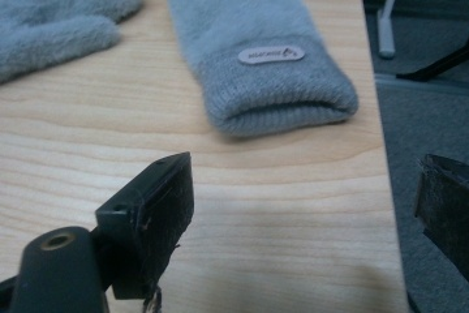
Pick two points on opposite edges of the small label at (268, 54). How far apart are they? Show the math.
Actual size ≈ 3.7 cm
Opposite edges: (238, 56), (303, 52)
Apparent size = √((303 - 238)² + (56 - 52)²) = 65 px
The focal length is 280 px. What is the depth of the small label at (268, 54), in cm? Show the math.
Depth = focal length × actual size / apparent size = 280 × 3.7 / 65 = 15.9 cm
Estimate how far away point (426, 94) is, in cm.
118.1
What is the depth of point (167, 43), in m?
0.230
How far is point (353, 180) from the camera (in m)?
0.144
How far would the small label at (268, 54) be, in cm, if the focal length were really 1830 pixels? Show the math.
Depth = focal length × actual size / apparent size = 1830 × 3.7 / 65 = 104.2 cm
